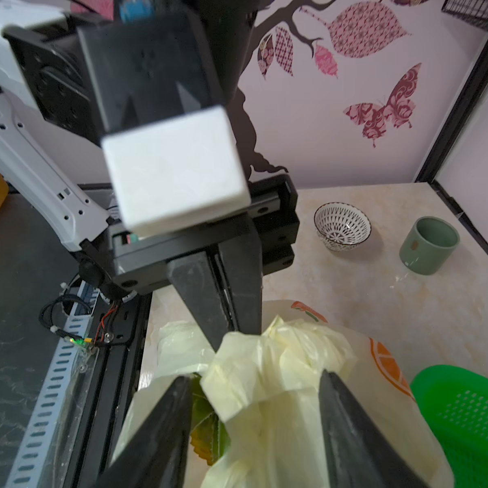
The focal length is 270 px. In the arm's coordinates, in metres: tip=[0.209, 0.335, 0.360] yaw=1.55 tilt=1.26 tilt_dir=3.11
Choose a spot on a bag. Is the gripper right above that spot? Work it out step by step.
Bag: pixel (258, 383)
Spot straight below the gripper: (256, 396)
Error right in the image: about 0.000 m
Error up in the image: about 0.005 m
Image right, in the arm's axes = (cos(yaw), sin(yaw)) = (cos(1.55), sin(1.55)) = (0.021, 1.000)
Image up, in the arm's axes = (-sin(yaw), cos(yaw)) = (-1.000, 0.021)
Move = error right * image right + error up * image up = 0.000 * (0.021, 1.000) + 0.005 * (-1.000, 0.021) = (-0.005, 0.000) m
New position = tip + move = (0.209, 0.335) + (-0.005, 0.000) = (0.204, 0.335) m
Distance to move = sqrt((-0.005)^2 + 0.000^2) = 0.005 m
Lined up (within 0.02 m)? 0.005 < 0.02, so yes
